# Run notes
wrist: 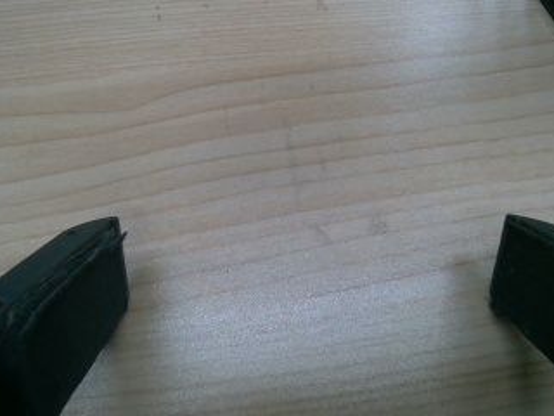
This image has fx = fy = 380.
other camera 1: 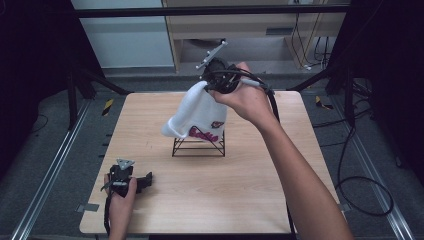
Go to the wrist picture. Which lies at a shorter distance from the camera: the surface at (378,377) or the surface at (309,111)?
The surface at (378,377).

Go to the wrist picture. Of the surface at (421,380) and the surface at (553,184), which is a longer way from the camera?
The surface at (553,184).

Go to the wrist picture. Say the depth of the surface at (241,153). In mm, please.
Approx. 118 mm.

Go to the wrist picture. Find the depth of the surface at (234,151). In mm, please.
Approx. 119 mm.

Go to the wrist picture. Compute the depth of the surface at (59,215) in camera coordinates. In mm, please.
Approx. 108 mm.

